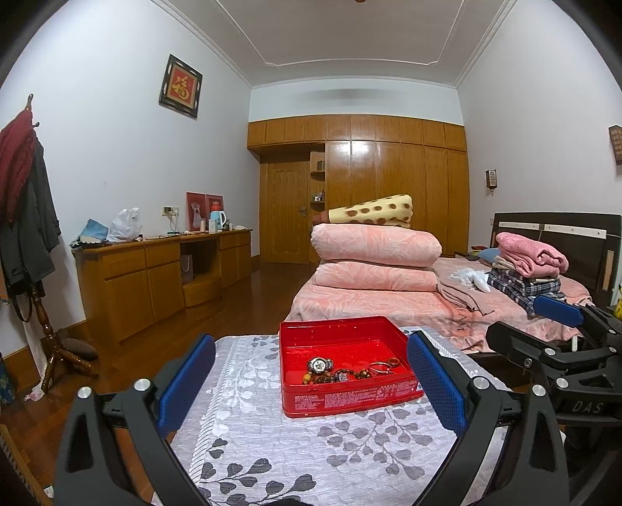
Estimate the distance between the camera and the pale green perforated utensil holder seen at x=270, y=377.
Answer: I can't find the pale green perforated utensil holder in this picture.
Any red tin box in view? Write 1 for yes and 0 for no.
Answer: 1
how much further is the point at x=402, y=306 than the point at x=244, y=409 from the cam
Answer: About 648 mm.
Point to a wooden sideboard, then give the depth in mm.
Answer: x=156, y=272, 1486 mm
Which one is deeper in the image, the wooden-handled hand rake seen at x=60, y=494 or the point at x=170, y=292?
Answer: I'd need a view that shows the wooden-handled hand rake, and this one doesn't.
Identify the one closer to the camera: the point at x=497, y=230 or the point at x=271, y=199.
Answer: The point at x=497, y=230.
